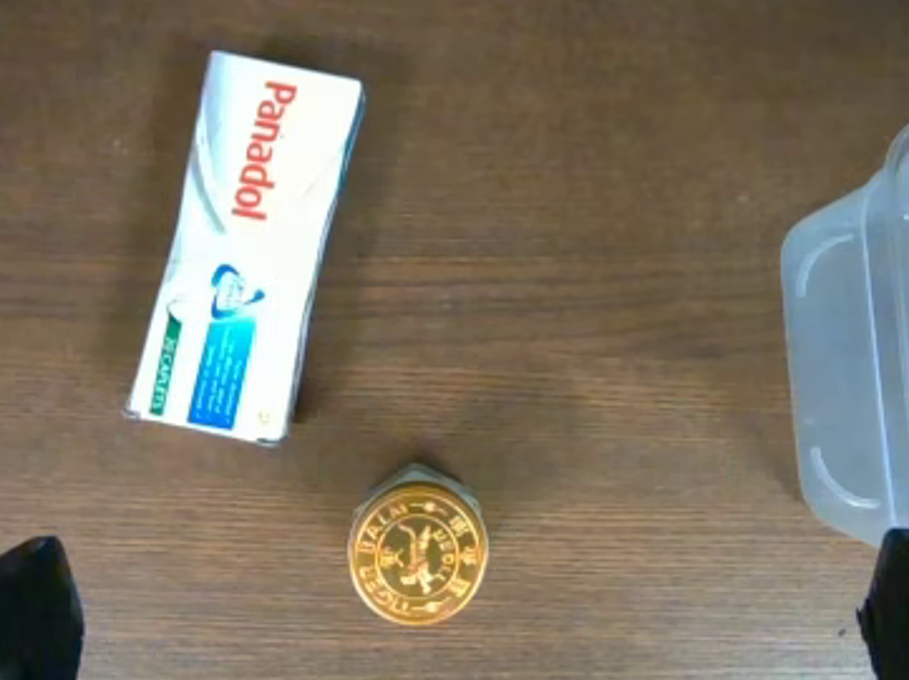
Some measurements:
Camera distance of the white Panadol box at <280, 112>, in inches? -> about 10.5 in
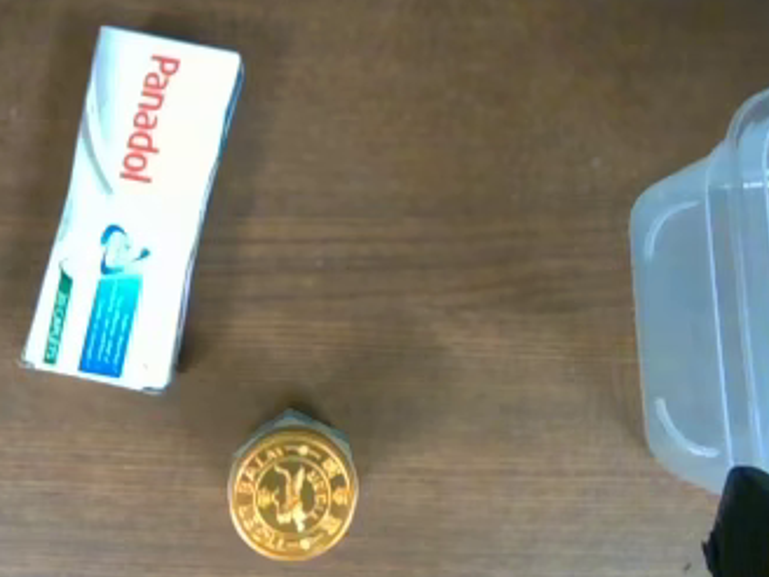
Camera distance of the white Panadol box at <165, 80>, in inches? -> about 10.5 in
